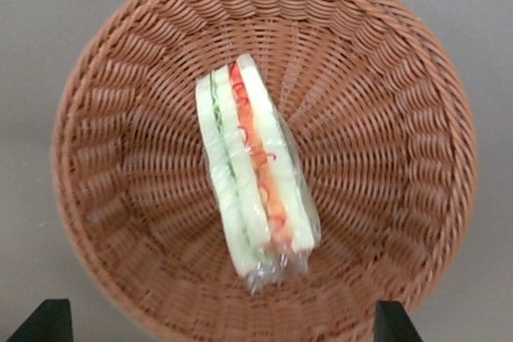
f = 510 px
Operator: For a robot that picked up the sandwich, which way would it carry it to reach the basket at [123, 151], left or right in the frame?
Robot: Left.
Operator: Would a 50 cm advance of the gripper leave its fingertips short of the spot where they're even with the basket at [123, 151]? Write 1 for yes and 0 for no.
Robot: 0
